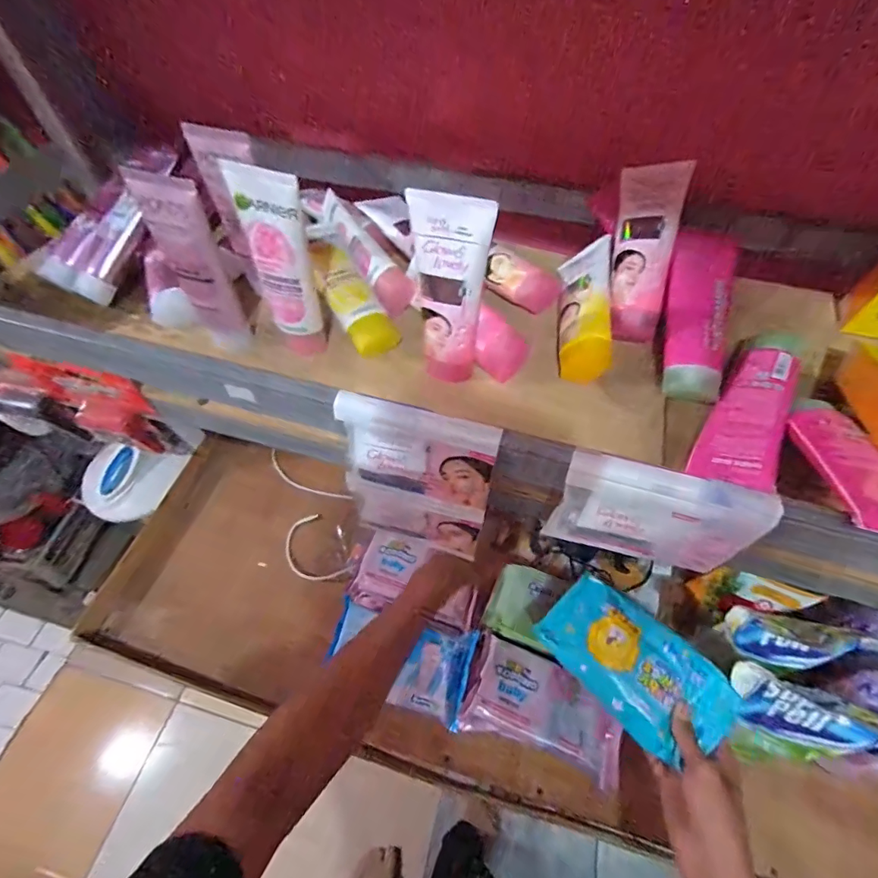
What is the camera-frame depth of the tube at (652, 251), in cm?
40.3
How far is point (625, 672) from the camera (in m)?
0.46
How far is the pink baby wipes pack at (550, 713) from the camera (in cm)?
54.1
